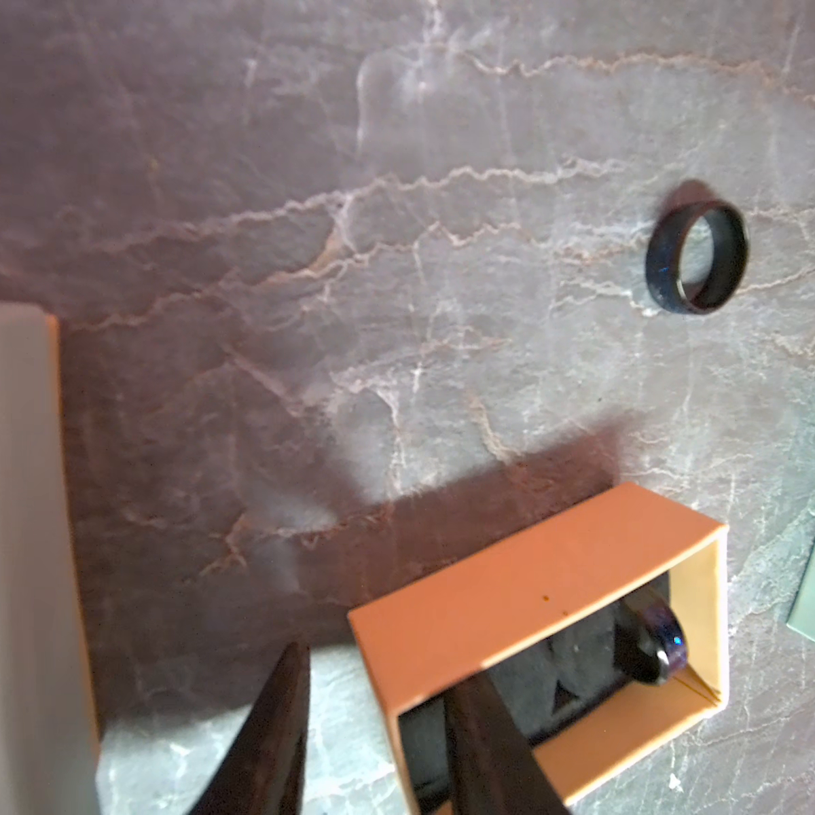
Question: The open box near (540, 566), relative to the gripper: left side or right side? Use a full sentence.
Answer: For alignment with the open box near (540, 566), the direction of travel is right.

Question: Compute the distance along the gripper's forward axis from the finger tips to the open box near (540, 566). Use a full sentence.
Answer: The fingertips would draw level with the open box near (540, 566) after a forward move of 0.3 in.

